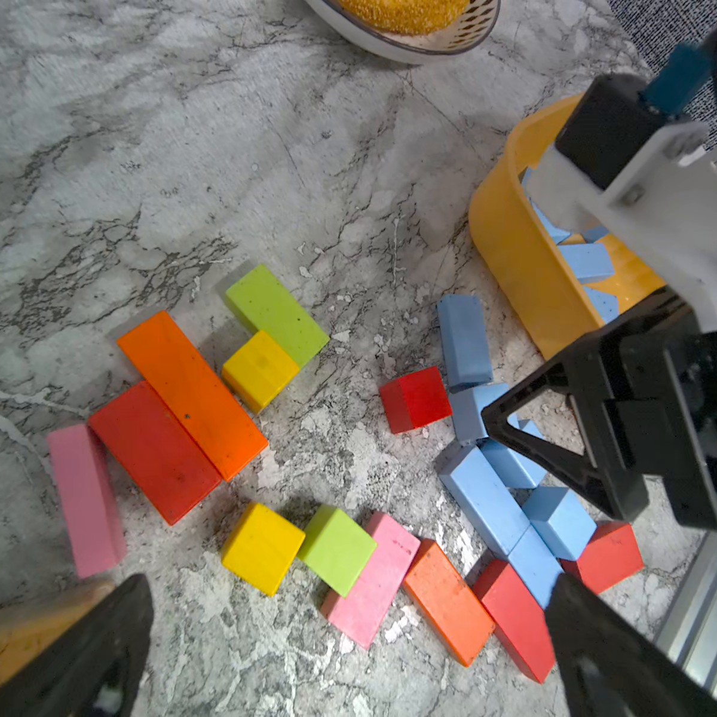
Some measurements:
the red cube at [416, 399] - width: 0.037 metres.
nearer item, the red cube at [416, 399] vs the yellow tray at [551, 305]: The red cube.
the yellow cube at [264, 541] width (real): 0.031 metres.
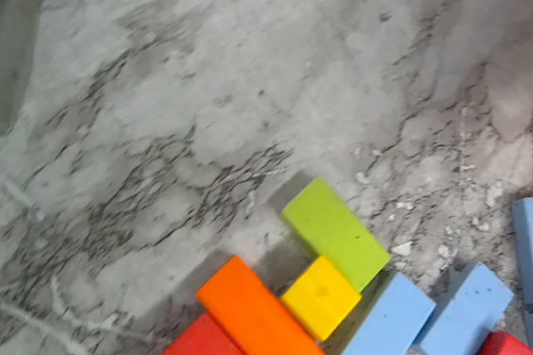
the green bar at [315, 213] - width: 0.028 metres.
